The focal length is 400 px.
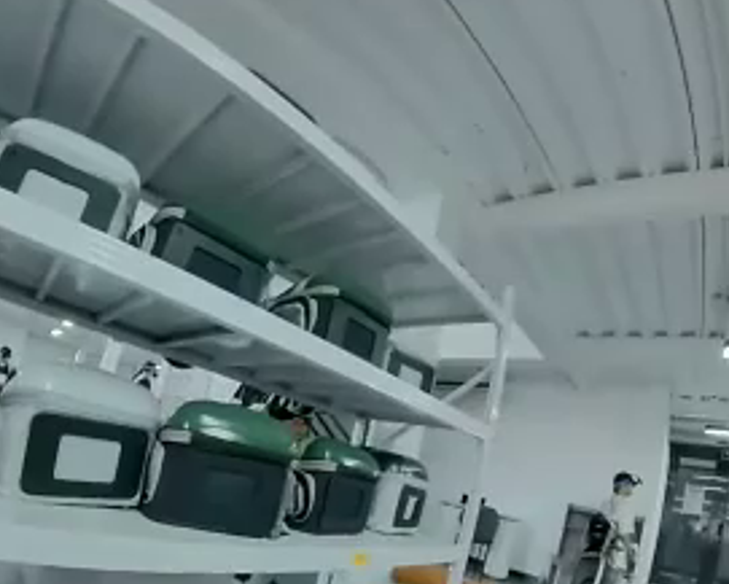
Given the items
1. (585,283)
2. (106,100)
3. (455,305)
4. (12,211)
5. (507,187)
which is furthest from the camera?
(585,283)

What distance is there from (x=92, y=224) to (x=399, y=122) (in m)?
1.67

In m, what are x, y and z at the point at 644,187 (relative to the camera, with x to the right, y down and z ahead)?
(1.413, -0.587, 1.939)

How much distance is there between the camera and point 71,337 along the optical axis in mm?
4663

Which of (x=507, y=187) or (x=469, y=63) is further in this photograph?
(x=507, y=187)

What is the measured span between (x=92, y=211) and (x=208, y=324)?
329 mm

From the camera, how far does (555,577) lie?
360.2 centimetres

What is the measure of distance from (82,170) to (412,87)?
1634 millimetres

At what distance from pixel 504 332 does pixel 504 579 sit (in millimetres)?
3853

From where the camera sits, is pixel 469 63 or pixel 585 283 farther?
pixel 585 283

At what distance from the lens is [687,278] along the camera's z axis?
2555 mm

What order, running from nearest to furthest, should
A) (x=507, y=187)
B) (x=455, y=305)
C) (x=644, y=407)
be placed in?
(x=455, y=305) < (x=507, y=187) < (x=644, y=407)

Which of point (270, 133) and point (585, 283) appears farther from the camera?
point (585, 283)

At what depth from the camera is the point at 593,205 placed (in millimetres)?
2089

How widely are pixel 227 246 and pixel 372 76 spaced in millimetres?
1435

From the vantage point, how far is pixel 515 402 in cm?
482.8

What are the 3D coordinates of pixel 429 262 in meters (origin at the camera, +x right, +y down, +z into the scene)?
(0.195, -0.092, 1.257)

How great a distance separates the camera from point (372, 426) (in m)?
1.73

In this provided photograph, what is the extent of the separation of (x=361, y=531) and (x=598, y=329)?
3.39 m

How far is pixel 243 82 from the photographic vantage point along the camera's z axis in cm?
74.4

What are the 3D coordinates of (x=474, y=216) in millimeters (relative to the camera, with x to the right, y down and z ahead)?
(682, -479, 2577)

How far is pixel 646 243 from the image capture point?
241.5 cm

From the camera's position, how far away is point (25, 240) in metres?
0.44
